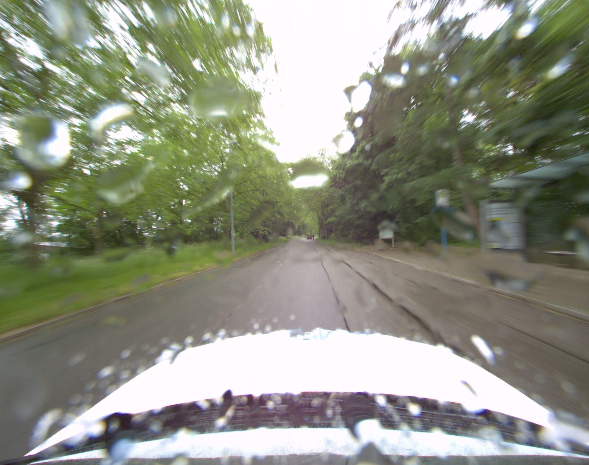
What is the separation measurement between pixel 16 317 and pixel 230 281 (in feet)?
16.5

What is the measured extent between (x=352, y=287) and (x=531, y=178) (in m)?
6.64

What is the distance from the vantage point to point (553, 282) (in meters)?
5.93

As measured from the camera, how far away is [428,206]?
13.9 metres

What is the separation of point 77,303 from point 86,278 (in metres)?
3.87

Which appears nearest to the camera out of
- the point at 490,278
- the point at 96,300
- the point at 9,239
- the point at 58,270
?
the point at 96,300

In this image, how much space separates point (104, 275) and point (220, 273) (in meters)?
4.04

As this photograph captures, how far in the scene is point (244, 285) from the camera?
815cm

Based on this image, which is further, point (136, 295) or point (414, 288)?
point (136, 295)

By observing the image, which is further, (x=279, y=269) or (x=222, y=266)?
(x=222, y=266)

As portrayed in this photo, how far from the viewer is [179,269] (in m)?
11.7

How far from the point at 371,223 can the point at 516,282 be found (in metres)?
17.3

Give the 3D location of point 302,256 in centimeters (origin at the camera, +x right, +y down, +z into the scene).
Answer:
(69, 175, 1918)

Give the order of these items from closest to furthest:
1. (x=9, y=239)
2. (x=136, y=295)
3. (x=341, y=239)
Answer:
(x=136, y=295) → (x=9, y=239) → (x=341, y=239)

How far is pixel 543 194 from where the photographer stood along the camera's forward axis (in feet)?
28.3

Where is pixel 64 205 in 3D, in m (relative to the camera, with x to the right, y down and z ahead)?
(-13.75, -1.63, 16.33)

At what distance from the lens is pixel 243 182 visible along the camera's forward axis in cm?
2652

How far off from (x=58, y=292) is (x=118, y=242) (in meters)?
34.6

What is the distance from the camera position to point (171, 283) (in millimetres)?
9603

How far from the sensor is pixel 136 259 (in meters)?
12.5

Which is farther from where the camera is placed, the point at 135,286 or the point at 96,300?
the point at 135,286

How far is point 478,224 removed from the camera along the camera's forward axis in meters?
11.4

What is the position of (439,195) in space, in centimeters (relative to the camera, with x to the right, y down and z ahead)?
(696, -176, 1203)
